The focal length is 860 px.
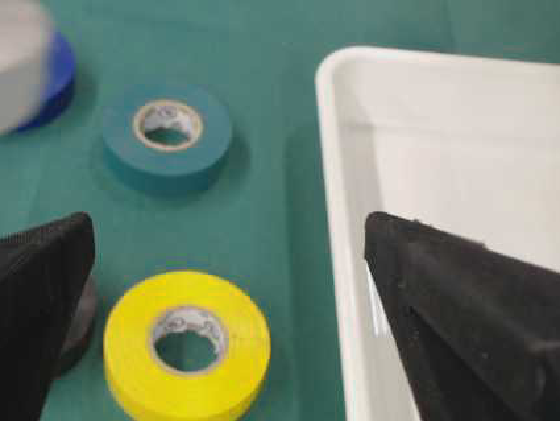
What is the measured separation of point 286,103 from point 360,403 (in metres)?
0.22

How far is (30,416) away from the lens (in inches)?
4.86

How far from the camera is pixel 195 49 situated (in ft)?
1.74

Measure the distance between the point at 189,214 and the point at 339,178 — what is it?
82 mm

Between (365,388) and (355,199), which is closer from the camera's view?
(365,388)

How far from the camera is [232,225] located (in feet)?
1.47

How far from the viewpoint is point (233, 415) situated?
372 mm

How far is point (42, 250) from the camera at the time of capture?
0.12 meters

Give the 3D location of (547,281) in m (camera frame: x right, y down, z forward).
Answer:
(0.034, 0.009, 0.109)

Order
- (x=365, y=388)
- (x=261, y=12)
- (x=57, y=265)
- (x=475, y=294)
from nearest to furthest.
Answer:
(x=475, y=294) < (x=57, y=265) < (x=365, y=388) < (x=261, y=12)

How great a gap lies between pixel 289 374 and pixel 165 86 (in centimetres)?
18.0

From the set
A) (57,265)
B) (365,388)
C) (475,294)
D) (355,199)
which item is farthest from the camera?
(355,199)

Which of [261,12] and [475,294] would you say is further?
[261,12]

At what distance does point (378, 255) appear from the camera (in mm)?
157

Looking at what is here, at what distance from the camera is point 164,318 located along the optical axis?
0.39 metres

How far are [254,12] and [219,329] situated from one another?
0.25m

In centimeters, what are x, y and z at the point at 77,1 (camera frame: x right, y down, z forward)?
(-12.9, -13.2, 53.7)

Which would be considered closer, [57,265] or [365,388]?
[57,265]

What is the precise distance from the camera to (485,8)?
61.0cm

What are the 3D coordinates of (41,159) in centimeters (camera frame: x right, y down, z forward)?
(-12.7, -2.7, 45.2)

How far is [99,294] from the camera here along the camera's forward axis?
0.41 meters

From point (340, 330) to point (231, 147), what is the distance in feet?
0.49

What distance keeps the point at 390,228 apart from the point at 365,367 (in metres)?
0.23
